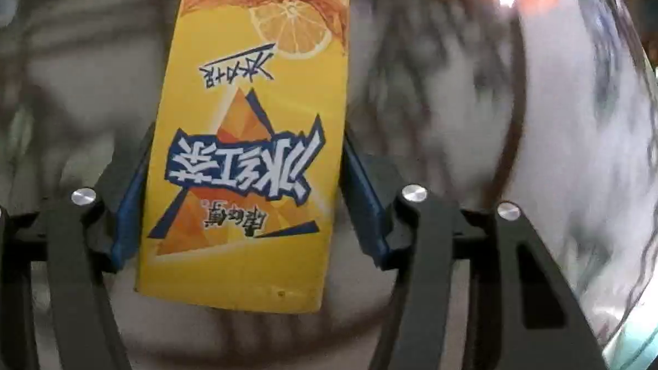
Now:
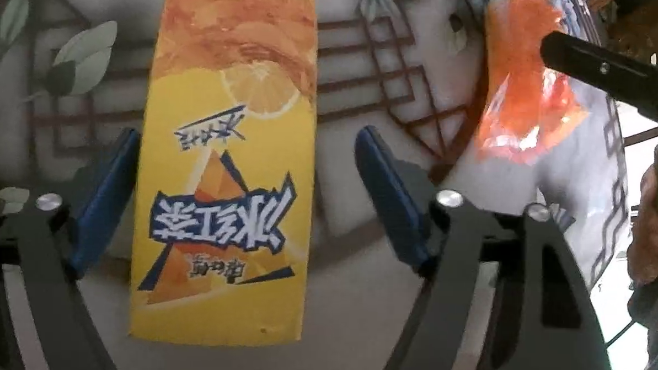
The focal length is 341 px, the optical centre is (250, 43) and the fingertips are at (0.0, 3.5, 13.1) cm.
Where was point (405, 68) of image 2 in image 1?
[419, 154]
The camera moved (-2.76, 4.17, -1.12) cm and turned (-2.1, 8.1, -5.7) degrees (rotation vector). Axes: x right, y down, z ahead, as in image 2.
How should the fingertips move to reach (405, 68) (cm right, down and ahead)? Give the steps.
In image 1: (419, 154)
Lens distortion: too large to triangulate
Depth by eye ≈ 17.1 cm
Right of the camera ≈ 8.4 cm
Down from the camera ≈ 1.4 cm
Offset = (right, down, depth) - fingertips = (8.4, 1.4, 17.1) - (0.0, 3.5, 13.1) = (8.4, -2.1, 4.0) cm
Between the fingers? no
